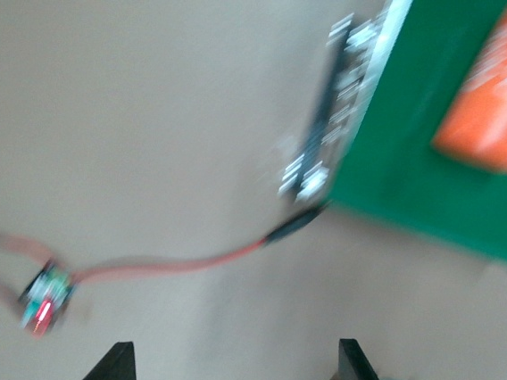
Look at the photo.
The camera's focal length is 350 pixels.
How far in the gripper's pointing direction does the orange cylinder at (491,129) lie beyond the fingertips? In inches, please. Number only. 1.7
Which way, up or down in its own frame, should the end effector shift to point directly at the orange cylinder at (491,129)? up
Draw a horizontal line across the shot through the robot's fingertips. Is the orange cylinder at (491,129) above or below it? above
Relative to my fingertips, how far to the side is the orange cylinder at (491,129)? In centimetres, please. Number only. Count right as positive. 14.2
